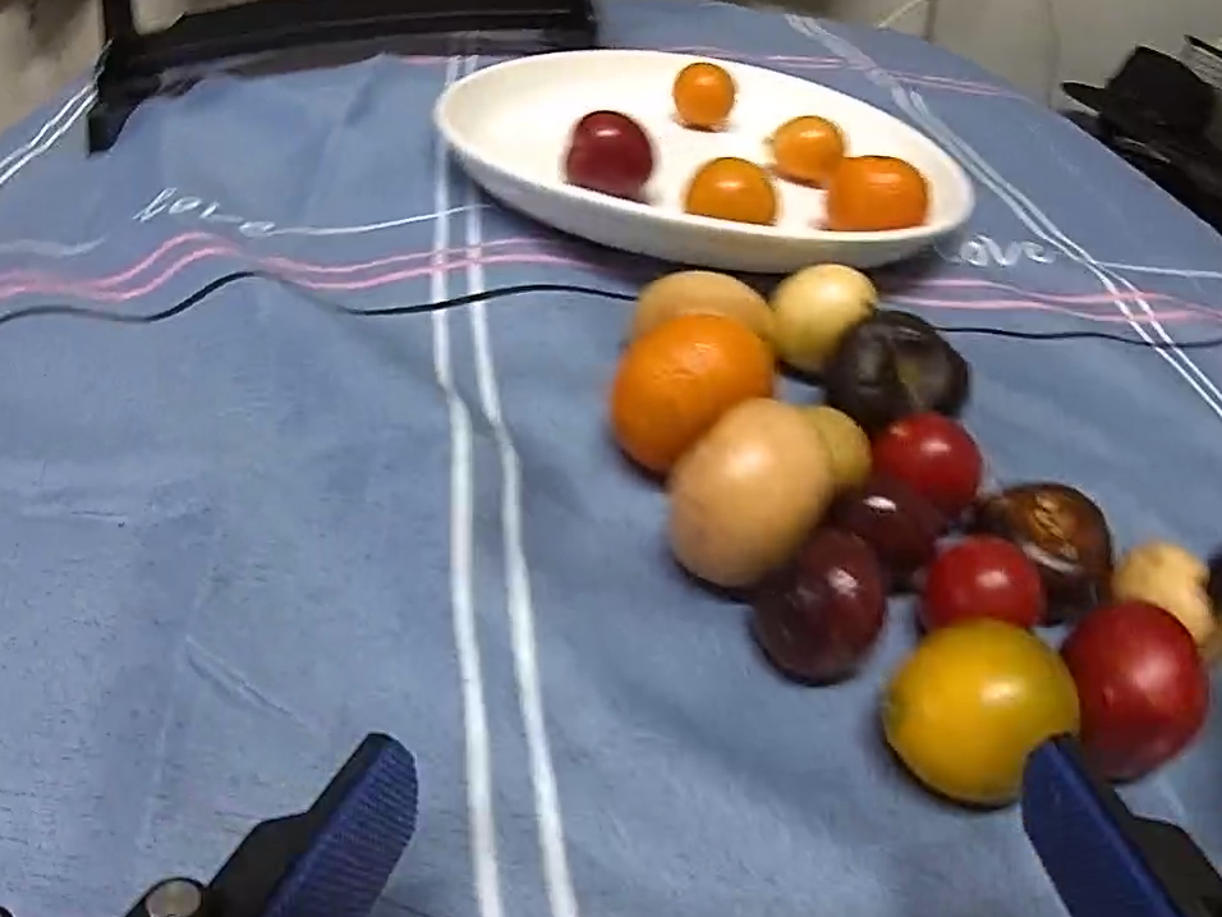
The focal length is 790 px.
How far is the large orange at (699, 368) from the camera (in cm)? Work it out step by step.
Physical span ≈ 4.4 cm
Endpoints: (614, 431), (752, 331)
Span in the image = √((752 − 614)² + (431 − 331)²) = 170 px
Distance from the camera = focal length × physical span ÷ span in the image = 790 × 4.4 ÷ 170 = 20.4 cm
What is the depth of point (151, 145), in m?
0.33
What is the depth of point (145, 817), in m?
0.12
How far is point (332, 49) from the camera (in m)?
0.46
